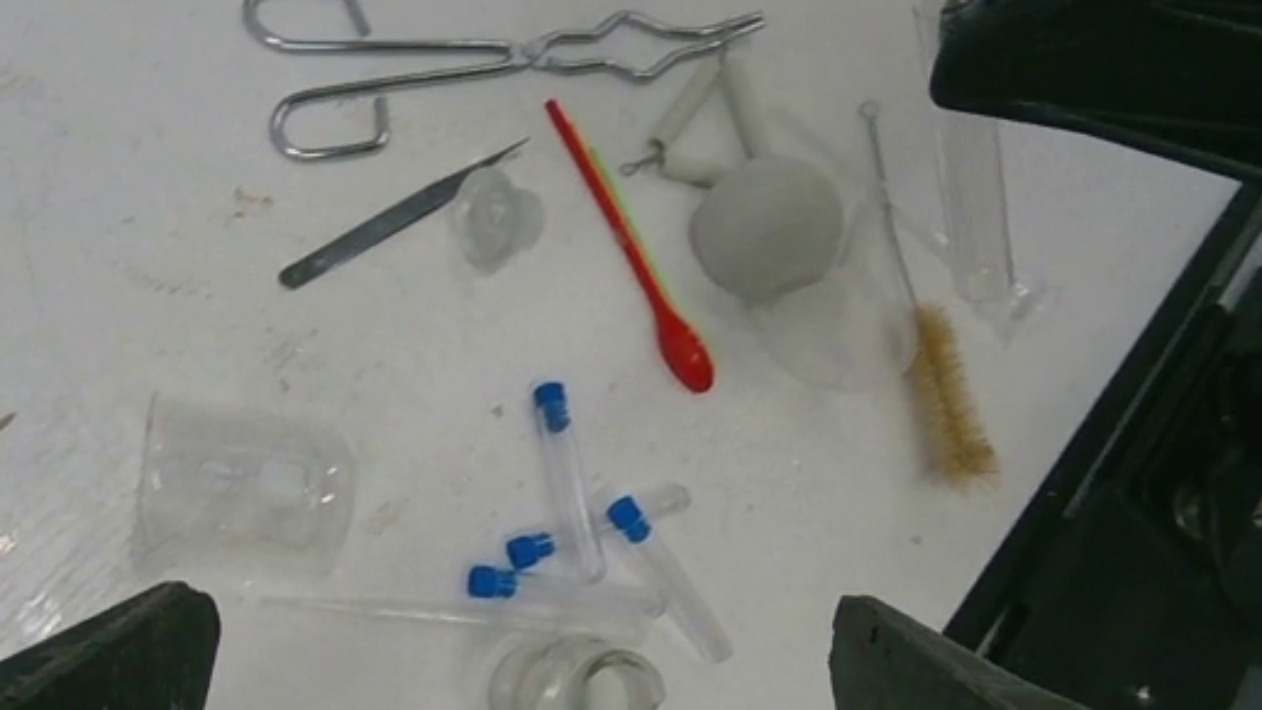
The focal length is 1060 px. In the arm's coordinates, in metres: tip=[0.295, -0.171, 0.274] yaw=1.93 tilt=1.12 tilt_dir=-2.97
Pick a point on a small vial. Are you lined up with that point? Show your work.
Small vial: at (577, 689)
Going straight down, the gripper lands at: (292, 667)
Offset right in the image ≈ 0.084 m
Offset up in the image ≈ -0.008 m
Image right, in the arm's axes = (cos(yaw), sin(yaw)) = (cos(1.93), sin(1.93)) = (-0.352, 0.936)
Image up, in the arm's axes = (-sin(yaw), cos(yaw)) = (-0.936, -0.352)
Move = offset right · image right + offset up · image up = 0.084 · (-0.352, 0.936) + (-0.008) · (-0.936, -0.352) = (-0.022, 0.081) m
Goal = tip + move = (0.295, -0.171) + (-0.022, 0.081) = (0.273, -0.090) m
Distance to move = √((-0.022)² + 0.081²) = 0.084 m
Lined up (within 0.02 m)? 0.084 ≥ 0.02, so no
